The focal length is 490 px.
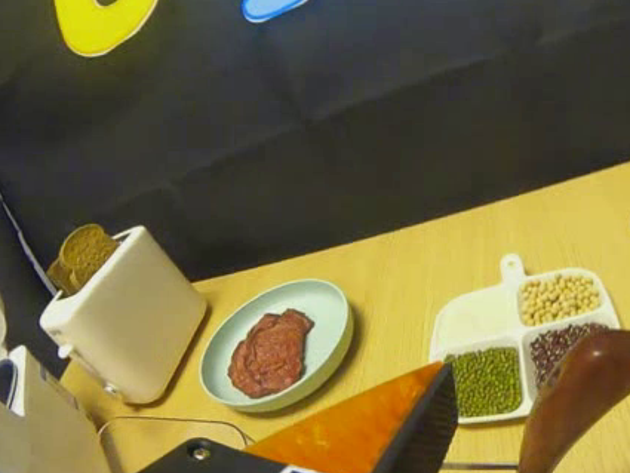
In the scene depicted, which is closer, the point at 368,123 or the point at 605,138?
the point at 605,138

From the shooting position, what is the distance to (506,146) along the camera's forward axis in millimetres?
554

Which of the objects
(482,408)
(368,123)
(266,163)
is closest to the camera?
(482,408)

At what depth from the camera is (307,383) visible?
0.42 metres

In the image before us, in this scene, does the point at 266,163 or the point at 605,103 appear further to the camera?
the point at 266,163

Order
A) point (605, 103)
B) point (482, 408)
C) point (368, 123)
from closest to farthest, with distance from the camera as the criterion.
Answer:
point (482, 408)
point (605, 103)
point (368, 123)

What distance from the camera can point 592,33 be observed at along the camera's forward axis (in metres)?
0.44

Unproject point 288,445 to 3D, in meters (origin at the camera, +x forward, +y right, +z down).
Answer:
(0.115, -0.014, 0.060)

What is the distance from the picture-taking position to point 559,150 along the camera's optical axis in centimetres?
53.1

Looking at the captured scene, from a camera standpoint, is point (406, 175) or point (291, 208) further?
point (291, 208)

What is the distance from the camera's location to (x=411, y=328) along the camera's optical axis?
0.44 meters

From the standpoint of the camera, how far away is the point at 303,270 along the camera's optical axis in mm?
666

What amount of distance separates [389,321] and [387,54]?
35.5 centimetres

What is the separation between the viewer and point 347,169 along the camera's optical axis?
25.82 inches

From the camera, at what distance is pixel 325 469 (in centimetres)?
10.3

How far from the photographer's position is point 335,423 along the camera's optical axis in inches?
4.92

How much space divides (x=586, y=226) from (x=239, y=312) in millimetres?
428

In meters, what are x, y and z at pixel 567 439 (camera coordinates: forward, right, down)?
(0.122, 0.067, 0.075)

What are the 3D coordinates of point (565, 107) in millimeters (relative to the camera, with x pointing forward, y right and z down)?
(498, 298, -180)

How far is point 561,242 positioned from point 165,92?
0.62 m

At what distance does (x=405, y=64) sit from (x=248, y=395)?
1.519 ft

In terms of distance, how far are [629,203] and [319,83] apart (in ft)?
1.38

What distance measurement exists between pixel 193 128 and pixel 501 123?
0.47m
